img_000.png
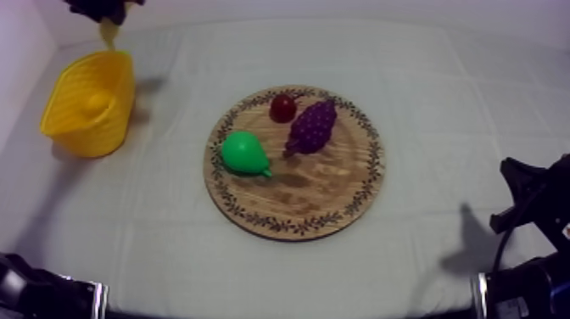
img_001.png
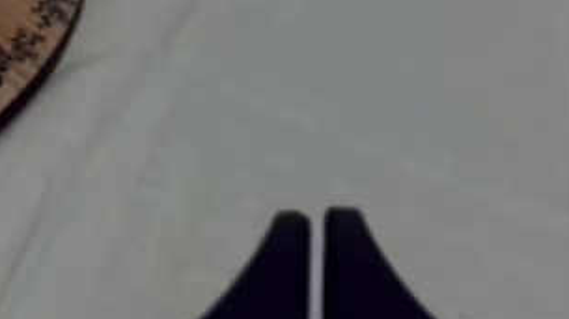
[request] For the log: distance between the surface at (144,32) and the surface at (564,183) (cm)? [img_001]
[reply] about 22.8 centimeters
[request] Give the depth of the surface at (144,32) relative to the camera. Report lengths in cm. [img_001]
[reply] about 36.2 centimeters
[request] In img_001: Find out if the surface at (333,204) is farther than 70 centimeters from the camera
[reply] no
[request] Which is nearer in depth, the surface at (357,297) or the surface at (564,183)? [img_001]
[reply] the surface at (357,297)
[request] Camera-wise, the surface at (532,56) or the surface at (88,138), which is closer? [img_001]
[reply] the surface at (88,138)
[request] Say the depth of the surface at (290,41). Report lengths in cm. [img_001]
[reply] about 37.6 centimeters
